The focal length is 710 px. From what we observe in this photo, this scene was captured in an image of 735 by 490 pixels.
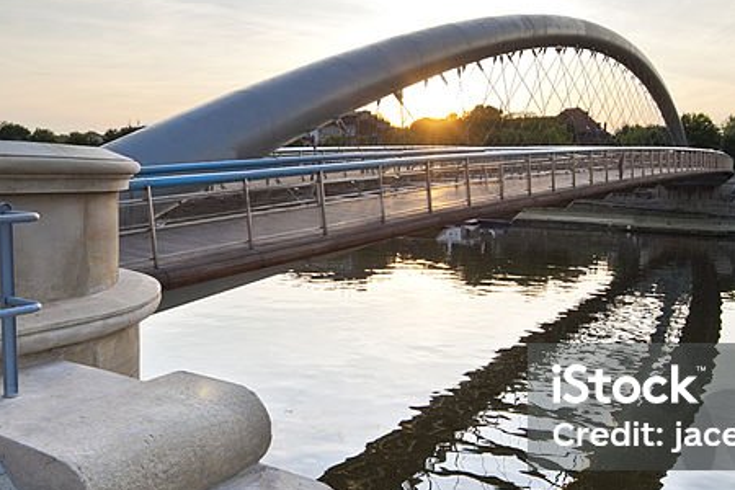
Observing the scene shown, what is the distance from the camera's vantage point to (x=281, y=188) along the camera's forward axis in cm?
1592

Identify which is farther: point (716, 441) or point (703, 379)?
point (703, 379)

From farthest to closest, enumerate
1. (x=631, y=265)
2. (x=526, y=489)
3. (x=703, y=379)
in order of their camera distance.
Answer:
(x=631, y=265) → (x=703, y=379) → (x=526, y=489)

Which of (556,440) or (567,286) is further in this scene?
(567,286)

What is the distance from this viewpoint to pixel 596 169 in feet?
79.9

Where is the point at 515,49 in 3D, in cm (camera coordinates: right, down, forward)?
(619, -820, 2966)

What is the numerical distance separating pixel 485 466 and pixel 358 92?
548 inches

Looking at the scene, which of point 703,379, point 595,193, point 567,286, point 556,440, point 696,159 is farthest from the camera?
point 696,159

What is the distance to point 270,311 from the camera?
767 inches

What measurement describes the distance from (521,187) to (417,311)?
4.73 m

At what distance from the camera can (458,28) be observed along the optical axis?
2583 cm

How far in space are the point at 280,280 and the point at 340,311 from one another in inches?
224

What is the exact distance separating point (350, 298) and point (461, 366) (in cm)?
719

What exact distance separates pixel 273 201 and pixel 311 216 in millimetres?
2225

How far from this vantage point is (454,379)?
1439 cm

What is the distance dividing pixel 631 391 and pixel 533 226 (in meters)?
36.4

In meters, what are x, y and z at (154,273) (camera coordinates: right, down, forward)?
(-2.31, 0.30, 7.76)

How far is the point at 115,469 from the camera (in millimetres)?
2448

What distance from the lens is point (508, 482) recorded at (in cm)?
968

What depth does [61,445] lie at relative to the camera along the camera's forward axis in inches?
101

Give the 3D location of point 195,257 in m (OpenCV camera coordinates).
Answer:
(-2.08, 0.14, 8.62)

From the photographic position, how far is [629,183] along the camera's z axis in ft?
84.0

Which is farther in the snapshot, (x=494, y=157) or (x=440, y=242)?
(x=440, y=242)
